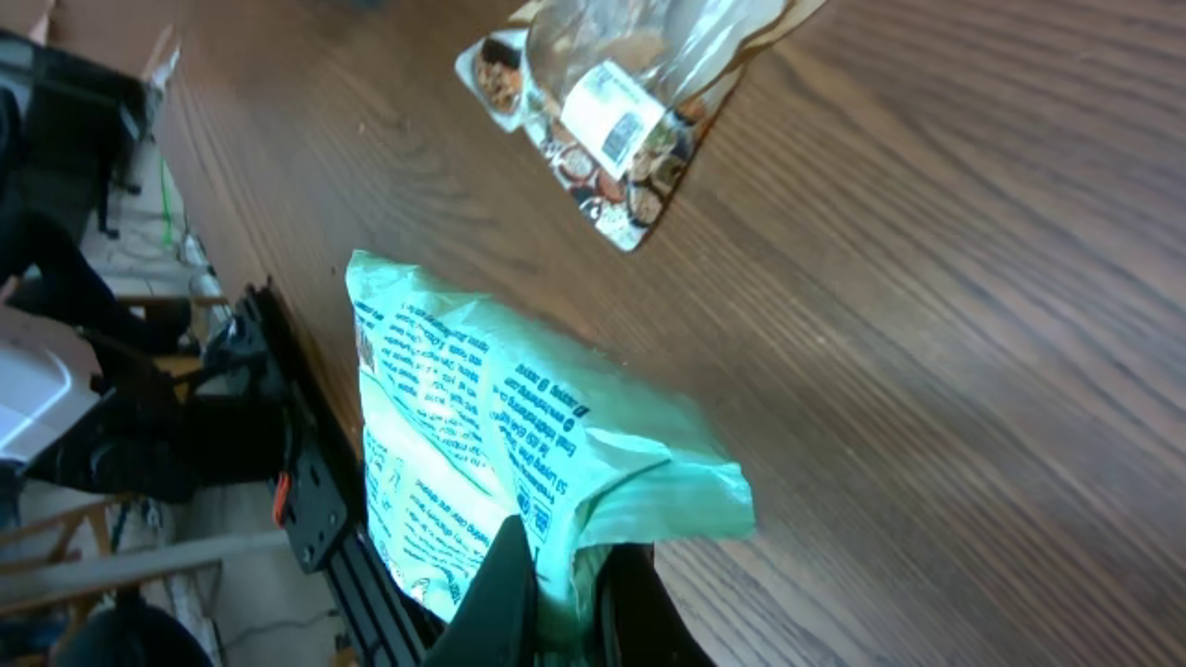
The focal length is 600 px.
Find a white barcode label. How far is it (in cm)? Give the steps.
Pixel: (612, 113)
Edge pixels: (584, 146), (639, 86)
Size in the image = √((639 − 584)² + (146 − 86)²) = 81 px
Actual size ≈ 3.8 cm
Distance = focal length × actual size / size in the image = 600 × 3.8 / 81 = 28.1 cm
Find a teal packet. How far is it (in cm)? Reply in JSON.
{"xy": [516, 428], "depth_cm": 9.3}
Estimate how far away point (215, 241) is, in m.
0.62
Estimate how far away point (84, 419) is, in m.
0.32
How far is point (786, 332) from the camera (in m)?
0.26
